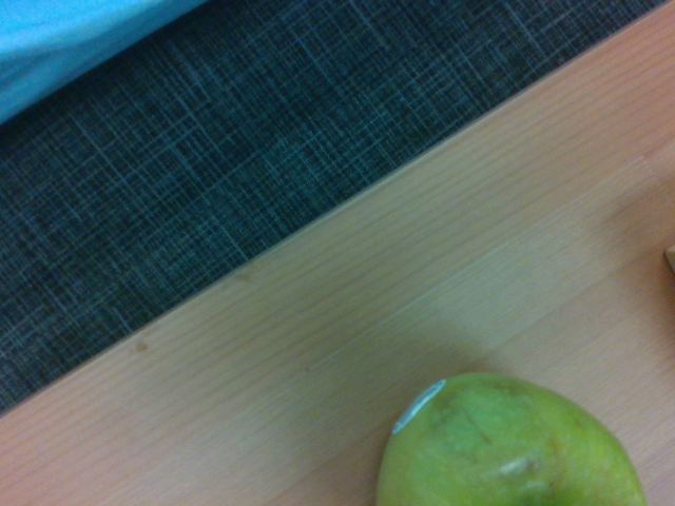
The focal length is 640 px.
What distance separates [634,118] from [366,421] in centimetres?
12.9

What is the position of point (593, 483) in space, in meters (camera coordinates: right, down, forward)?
(0.058, 0.055, 0.148)

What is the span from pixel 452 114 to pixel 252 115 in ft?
0.635

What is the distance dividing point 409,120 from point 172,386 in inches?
18.42

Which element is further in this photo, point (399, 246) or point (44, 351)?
point (44, 351)

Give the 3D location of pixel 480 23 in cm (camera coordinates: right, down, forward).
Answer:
(13.4, -21.2, 61.2)

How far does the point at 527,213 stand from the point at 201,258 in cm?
44.5

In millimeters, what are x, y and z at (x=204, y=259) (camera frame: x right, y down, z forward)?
(-128, 13, 607)

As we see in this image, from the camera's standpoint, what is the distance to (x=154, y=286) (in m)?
0.604

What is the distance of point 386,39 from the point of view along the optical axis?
60.9 cm

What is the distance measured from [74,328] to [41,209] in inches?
4.49

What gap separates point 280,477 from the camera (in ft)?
0.654

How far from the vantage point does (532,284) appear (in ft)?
0.673

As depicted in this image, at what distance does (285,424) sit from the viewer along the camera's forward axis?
19.9cm

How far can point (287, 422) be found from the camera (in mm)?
199

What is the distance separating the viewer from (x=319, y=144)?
2.007 ft

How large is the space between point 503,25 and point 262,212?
0.953ft

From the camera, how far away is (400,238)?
0.202 metres

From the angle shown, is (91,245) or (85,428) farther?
(91,245)

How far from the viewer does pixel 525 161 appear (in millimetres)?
205
